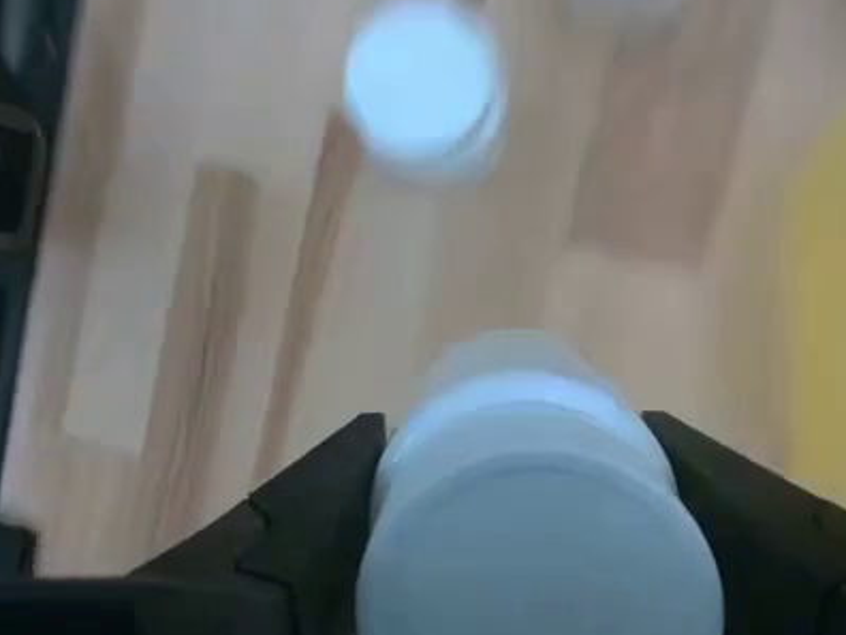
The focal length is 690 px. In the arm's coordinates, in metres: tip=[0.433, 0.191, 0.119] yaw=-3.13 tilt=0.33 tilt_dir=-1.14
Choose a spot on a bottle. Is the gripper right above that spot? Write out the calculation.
Bottle: pixel (533, 520)
Going straight down, the gripper lands at: (513, 437)
Offset right in the picture ~ 0.003 m
Offset up in the picture ~ 0.003 m
Picture right, in the arm's axes = (cos(yaw), sin(yaw)) = (cos(-3.13), sin(-3.13)) = (-1.000, -0.012)
Picture up, in the arm's axes = (-sin(yaw), cos(yaw)) = (0.012, -1.000)
Move = offset right * picture right + offset up * picture up = 0.003 * (-1.000, -0.012) + 0.003 * (0.012, -1.000) = (-0.003, -0.003) m
Goal = tip + move = (0.433, 0.191) + (-0.003, -0.003) = (0.430, 0.188) m
Length of the move = sqrt((-0.003)**2 + (-0.003)**2) = 0.004 m
Lined up (within 0.02 m)? 0.004 < 0.02, so yes
